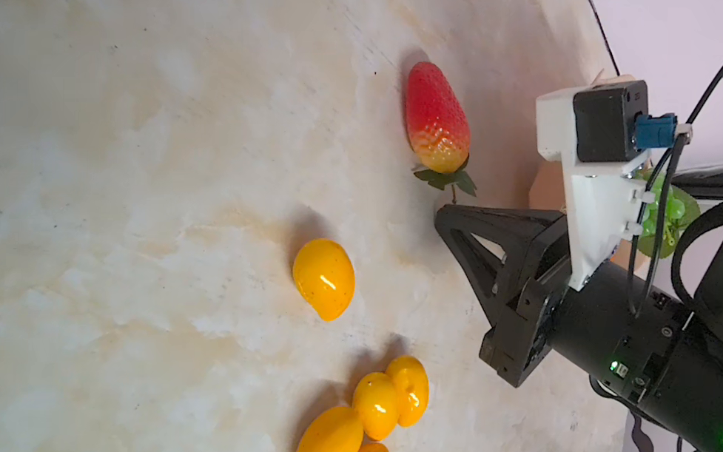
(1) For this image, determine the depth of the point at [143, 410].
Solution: About 19.9 cm from the camera.
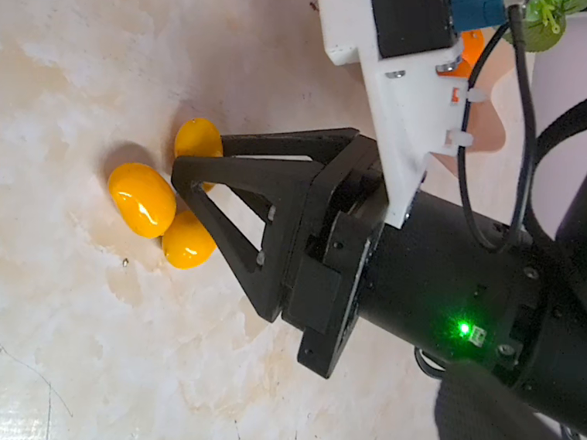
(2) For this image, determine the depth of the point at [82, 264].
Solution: About 22.8 cm from the camera.
